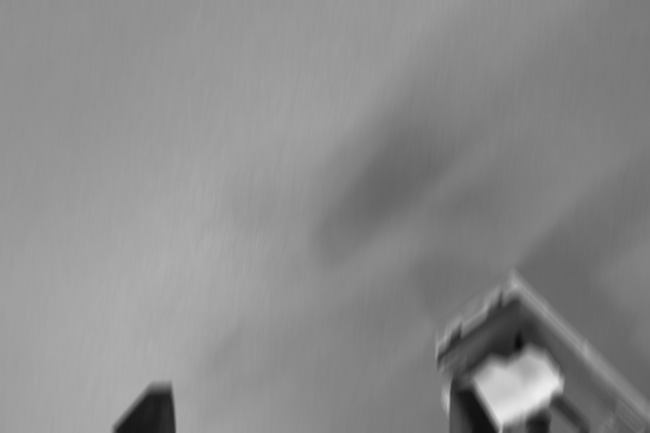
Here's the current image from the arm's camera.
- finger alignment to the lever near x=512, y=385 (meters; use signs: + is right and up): (+0.067, +0.007)
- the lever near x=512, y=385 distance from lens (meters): 0.155
